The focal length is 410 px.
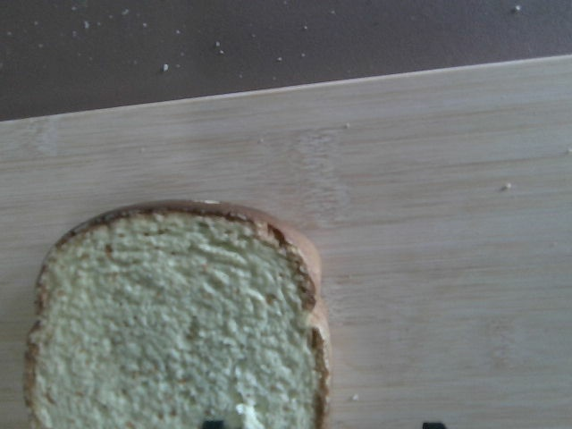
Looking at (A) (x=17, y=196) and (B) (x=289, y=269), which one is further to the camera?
(A) (x=17, y=196)

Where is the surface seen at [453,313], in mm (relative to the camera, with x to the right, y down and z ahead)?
(60, 36, 149)

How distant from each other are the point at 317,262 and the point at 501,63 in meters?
0.095

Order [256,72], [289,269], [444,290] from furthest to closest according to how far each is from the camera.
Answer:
[256,72] → [444,290] → [289,269]

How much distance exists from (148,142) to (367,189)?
3.35 inches

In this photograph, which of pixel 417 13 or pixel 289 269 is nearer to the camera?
pixel 289 269

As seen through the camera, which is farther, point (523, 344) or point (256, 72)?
point (256, 72)

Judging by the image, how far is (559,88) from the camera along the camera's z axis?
14.3 cm

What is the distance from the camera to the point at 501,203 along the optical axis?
5.78 inches

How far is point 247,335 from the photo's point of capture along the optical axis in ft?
0.423

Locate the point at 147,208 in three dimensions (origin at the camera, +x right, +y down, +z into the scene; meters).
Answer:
(-0.046, -0.001, 0.136)

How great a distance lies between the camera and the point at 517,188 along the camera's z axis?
14.6 cm

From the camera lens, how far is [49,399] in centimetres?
13.5

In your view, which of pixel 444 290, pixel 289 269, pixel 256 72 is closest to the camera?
pixel 289 269

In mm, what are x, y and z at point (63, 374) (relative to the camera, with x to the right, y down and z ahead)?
(-73, 53, 135)

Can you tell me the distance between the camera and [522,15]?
0.527 feet

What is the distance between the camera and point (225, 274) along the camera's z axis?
0.130m

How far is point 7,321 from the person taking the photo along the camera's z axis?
16.7 centimetres

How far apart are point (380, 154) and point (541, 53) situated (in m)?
0.078

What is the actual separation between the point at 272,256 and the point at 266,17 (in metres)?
0.103

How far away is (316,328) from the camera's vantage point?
0.128m

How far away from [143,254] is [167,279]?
0.037 ft
